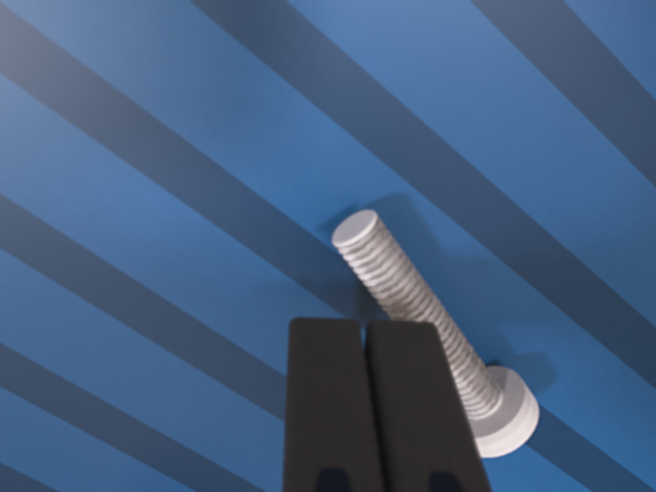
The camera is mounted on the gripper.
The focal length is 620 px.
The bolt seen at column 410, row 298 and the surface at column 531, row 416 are 3.1 cm apart.
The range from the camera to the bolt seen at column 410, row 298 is 9.3 cm.
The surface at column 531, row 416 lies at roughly 10.3 cm from the camera.
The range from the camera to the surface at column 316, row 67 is 8.8 cm.
